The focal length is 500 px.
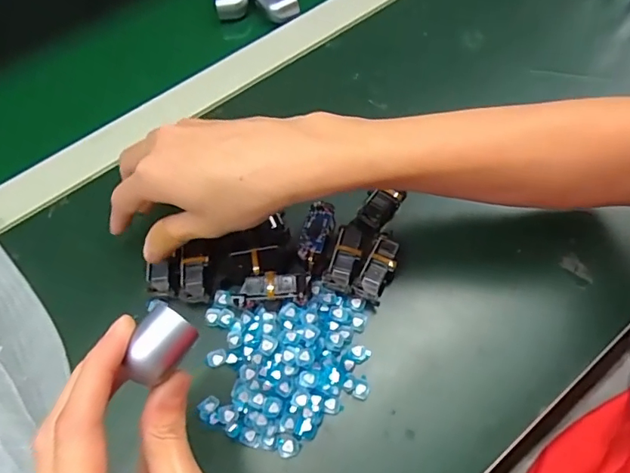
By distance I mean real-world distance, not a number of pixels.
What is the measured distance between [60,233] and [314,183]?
23.0cm

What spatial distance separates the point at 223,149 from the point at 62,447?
0.526ft

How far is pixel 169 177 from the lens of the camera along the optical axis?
0.925ft

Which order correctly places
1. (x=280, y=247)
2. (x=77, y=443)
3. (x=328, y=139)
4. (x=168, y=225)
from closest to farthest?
(x=77, y=443), (x=328, y=139), (x=168, y=225), (x=280, y=247)

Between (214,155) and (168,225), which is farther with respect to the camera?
(168,225)

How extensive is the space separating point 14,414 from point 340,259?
0.717 ft

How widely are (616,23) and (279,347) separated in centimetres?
45.6

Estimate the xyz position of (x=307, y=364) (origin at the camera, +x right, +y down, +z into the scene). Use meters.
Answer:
(-0.005, 0.082, 0.323)

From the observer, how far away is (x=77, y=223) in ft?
1.292

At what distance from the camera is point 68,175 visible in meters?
0.419

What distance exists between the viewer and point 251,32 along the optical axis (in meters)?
0.519

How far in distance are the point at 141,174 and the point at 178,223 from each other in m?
0.038

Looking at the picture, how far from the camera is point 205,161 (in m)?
0.275

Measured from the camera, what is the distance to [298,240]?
1.188 ft

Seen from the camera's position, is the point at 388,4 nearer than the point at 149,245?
No

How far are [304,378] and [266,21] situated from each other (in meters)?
0.365

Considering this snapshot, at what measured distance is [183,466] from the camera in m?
0.208

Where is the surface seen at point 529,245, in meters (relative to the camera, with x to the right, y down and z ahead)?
(0.161, 0.007, 0.377)

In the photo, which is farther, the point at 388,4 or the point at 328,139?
the point at 388,4

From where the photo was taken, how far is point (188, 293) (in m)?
0.346

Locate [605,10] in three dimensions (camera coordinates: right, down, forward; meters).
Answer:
(0.289, -0.224, 0.500)

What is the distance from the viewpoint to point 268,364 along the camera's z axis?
0.329 meters

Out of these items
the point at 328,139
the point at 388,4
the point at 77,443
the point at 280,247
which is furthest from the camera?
the point at 388,4
